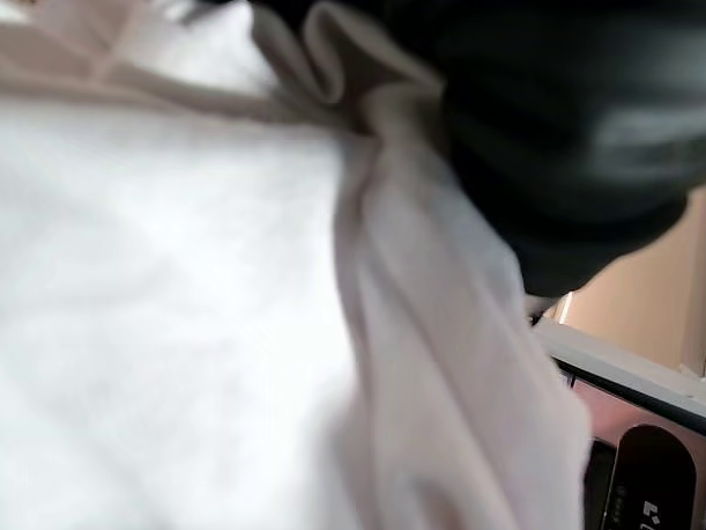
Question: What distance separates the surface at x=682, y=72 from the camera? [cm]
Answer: 7.0 centimetres

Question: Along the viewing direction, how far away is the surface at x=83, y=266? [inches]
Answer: 3.7 inches

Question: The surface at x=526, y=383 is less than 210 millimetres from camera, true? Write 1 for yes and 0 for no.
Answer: 1

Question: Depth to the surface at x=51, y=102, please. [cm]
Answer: 9.6 centimetres

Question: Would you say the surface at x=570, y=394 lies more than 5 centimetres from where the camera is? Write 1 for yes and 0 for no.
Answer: 1

